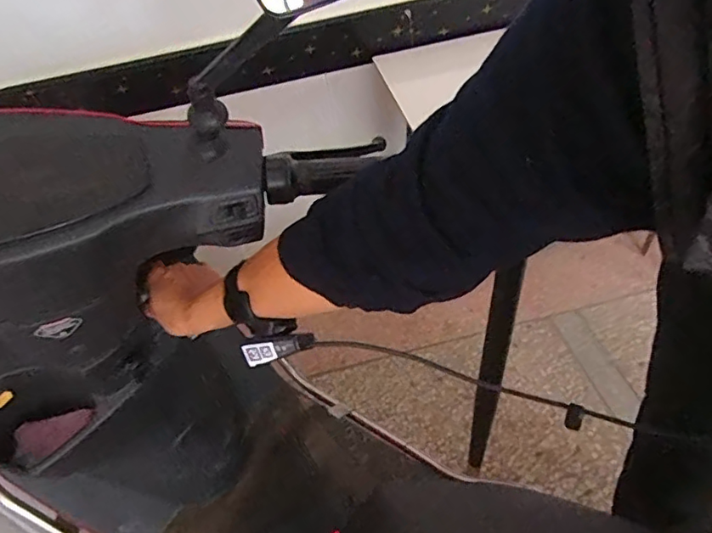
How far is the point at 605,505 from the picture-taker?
113.9 centimetres

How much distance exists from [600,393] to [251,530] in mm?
911

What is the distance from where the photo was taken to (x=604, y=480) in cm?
117.1

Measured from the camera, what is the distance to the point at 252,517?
932 mm

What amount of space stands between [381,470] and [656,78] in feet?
2.835

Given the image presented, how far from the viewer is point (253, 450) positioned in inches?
39.80

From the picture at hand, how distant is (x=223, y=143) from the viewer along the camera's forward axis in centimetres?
49.1

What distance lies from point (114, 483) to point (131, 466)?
3.5 centimetres

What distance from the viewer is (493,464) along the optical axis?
1243 mm

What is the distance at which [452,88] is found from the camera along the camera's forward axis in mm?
1216

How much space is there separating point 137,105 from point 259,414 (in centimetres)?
67.9

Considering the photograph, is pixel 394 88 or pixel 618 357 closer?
pixel 394 88

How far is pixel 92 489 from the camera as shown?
2.908 ft

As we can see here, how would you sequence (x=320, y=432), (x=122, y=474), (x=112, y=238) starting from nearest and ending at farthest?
(x=112, y=238)
(x=122, y=474)
(x=320, y=432)

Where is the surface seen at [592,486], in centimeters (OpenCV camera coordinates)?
(50.6, 47.2, 117.2)

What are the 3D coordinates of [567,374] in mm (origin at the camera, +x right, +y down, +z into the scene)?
(544, 278, 1405)

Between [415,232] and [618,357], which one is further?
[618,357]

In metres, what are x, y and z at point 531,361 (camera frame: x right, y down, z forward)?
(0.461, 0.249, 1.441)

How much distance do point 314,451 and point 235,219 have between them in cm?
64.0

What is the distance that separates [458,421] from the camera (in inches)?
52.58

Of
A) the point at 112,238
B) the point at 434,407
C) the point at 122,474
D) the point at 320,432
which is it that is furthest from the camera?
the point at 434,407

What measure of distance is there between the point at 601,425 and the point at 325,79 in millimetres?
1003
